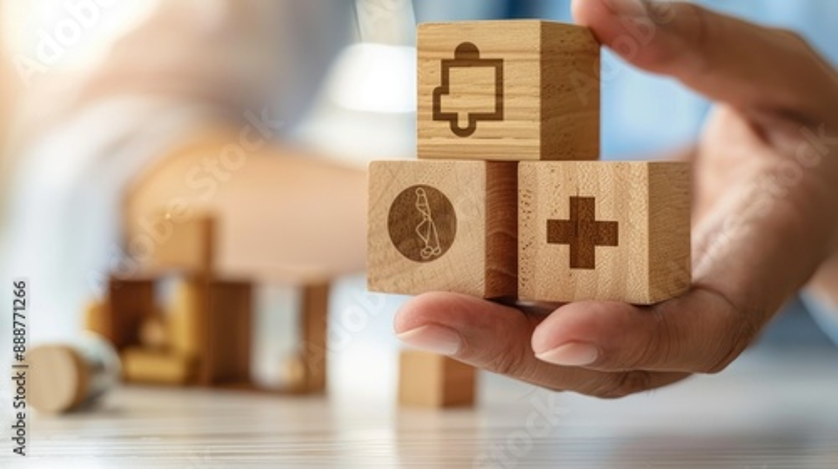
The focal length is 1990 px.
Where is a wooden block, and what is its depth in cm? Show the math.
Location: (508, 91)
Edge pixels: (419, 87), (599, 94)
Span in pixels = √((599 − 419)² + (94 − 87)²) = 180 px
Real span ≈ 4.5 cm
Depth = focal length × real span ÷ span in pixels = 1990 × 4.5 ÷ 180 = 49.8 cm
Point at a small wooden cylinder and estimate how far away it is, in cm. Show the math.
Location: (71, 374)
Edge pixels: (27, 391), (118, 355)
Span in pixels = √((118 − 27)² + (391 − 355)²) = 98 px
Real span ≈ 3.0 cm
Depth = focal length × real span ÷ span in pixels = 1990 × 3.0 ÷ 98 = 60.9 cm
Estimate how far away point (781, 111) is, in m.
0.564
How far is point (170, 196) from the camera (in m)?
0.821
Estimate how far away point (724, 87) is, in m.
0.548
